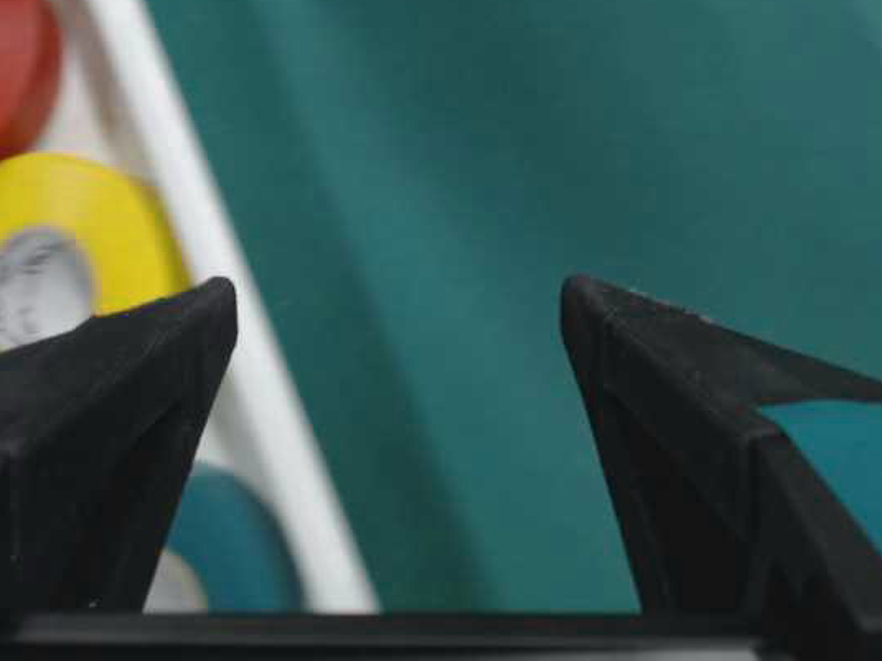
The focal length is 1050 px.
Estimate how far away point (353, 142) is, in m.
0.26
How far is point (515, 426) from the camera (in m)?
0.24
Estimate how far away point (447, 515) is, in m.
0.24
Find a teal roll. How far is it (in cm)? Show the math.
Position in the image: (226, 546)
Edges: (194, 573), (272, 518)
Apparent size = sqrt((272 - 194)**2 + (573 - 518)**2) = 95 px
Physical size ~ 2.2 cm
Distance = focal length * physical size / apparent size = 1050 * 2.2 / 95 = 24.3 cm
